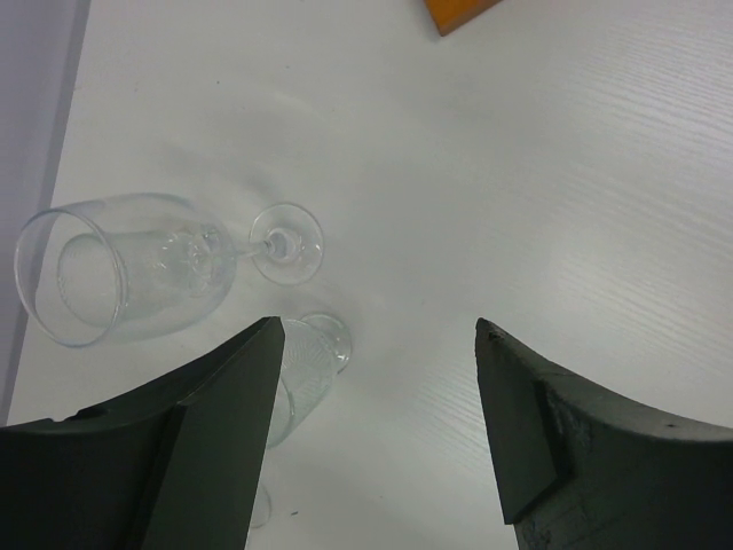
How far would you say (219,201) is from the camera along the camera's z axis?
1.277 feet

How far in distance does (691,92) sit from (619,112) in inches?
1.58

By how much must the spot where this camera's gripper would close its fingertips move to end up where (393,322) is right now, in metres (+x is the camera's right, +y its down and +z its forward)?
(0.016, 0.018, 0.206)

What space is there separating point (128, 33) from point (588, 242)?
0.420 meters

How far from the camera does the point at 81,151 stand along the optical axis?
1.410 feet

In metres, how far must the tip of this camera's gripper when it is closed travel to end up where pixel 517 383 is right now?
0.058

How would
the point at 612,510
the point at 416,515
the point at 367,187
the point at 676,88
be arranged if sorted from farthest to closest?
the point at 416,515 > the point at 367,187 > the point at 676,88 > the point at 612,510

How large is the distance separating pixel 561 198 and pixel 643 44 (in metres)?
0.104

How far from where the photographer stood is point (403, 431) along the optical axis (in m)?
0.366

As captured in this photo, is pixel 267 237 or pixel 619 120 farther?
pixel 267 237

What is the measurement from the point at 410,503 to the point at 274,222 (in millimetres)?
262

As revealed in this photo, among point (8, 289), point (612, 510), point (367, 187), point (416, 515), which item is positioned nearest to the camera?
point (612, 510)

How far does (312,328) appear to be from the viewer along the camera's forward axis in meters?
0.372

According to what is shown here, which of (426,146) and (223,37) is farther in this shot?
(223,37)

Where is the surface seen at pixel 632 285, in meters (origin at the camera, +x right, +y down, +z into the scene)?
(0.174, 0.007, 0.297)

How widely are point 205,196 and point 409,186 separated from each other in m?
0.184

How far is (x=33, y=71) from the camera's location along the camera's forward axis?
42.0 centimetres

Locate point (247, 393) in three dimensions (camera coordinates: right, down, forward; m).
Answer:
(-0.032, 0.030, 0.114)

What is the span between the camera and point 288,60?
13.77 inches

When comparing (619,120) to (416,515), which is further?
(416,515)

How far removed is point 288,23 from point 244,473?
0.341 m

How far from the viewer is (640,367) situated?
30.3 centimetres

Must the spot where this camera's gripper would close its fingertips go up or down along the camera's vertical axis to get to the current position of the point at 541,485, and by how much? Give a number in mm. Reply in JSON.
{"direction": "down", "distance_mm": 22}

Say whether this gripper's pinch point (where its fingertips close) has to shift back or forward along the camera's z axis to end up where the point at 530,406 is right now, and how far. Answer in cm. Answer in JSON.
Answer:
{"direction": "back", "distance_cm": 5.7}

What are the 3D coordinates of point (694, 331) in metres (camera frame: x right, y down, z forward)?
(0.211, 0.037, 0.290)

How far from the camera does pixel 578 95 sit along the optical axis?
0.290 meters

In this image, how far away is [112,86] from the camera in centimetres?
40.7
